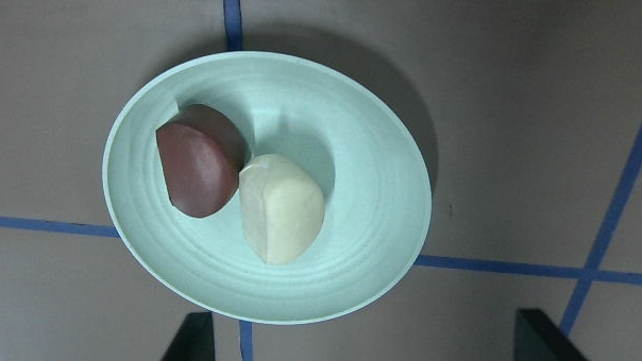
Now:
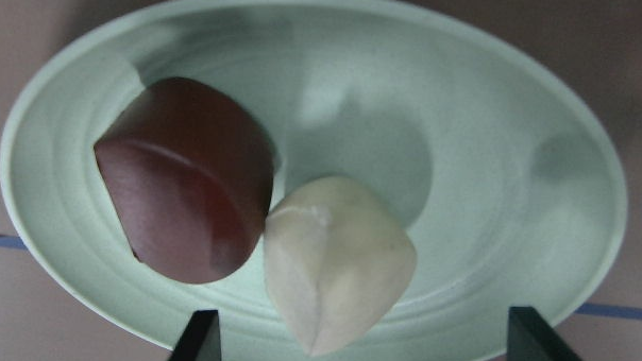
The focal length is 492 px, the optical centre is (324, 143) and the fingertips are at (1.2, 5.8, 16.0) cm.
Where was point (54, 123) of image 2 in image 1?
[133, 133]
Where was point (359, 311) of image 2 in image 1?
[287, 219]
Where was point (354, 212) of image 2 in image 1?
[282, 164]
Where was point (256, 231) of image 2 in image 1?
[234, 179]
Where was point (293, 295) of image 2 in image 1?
[254, 217]
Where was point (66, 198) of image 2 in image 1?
[132, 182]
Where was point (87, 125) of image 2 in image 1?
[148, 135]
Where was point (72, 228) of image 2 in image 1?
[132, 203]
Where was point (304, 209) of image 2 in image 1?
[257, 164]
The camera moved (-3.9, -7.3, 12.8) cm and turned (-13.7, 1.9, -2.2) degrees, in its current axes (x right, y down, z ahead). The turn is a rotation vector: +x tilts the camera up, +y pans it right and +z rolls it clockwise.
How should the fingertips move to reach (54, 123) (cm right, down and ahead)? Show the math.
In image 1: (133, 133)
Lens distortion: small
Without the rotation = (133, 133) rotated by (13.7, -1.9, 2.2) degrees = (109, 3)
Disparity in y = 3 − 123 = -120 px
Pixels from centre = 3 − 143 = -140 px
Depth = (focal length × move down − pixels from centre × move ahead) / disparity = (492 × (-7.3) − (-140) × 12.8) / (-120) = (-3591.6 − (-1792)) / (-120) = -1799.6 / (-120) = 15.0 cm
Right of the camera = (x − centre x) × depth / focal length = (54 − 324) × 15.0 / 492 = -8.2 cm
Down from the camera = (y − centre y) × depth / focal length = (123 − 143) × 15.0 / 492 = -0.6 cm
Offset = (right, down, depth) − fingertips = (-8.2, -0.6, 15.0) − (1.2, 5.8, 16.0) = (-9.4, -6.4, -1.0) cm
Between the fingers? no
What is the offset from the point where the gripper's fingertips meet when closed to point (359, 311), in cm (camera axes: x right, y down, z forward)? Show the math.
In image 1: (287, 219)
Lens distortion: small
Without the rotation = (287, 219) rotated by (13.7, -1.9, 2.2) degrees = (270, 99)
Disparity in y = 99 − 311 = -212 px
Pixels from centre = 99 − 143 = -44 px
Depth = (focal length × move down − pixels from centre × move ahead) / disparity = (492 × (-7.3) − (-44) × 12.8) / (-212) = (-3591.6 − (-563.2)) / (-212) = -3028.4 / (-212) = 14.3 cm
Right of the camera = (x − centre x) × depth / focal length = (359 − 324) × 14.3 / 492 = 1.0 cm
Down from the camera = (y − centre y) × depth / focal length = (311 − 143) × 14.3 / 492 = 4.9 cm
Offset = (right, down, depth) − fingertips = (1.0, 4.9, 14.3) − (1.2, 5.8, 16.0) = (-0.2, -0.9, -1.7) cm
Between the fingers? maybe
